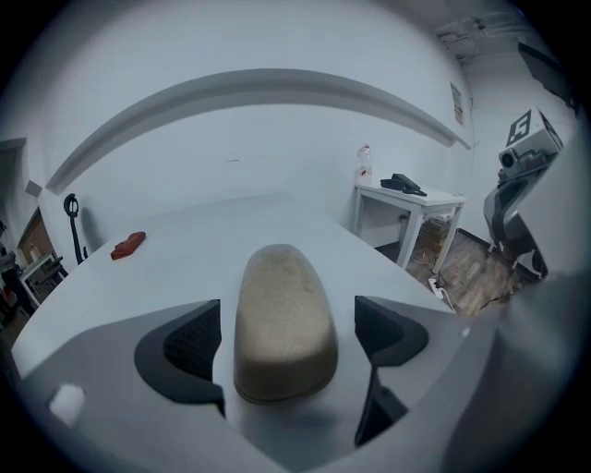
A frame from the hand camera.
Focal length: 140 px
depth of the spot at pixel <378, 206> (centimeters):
106.6
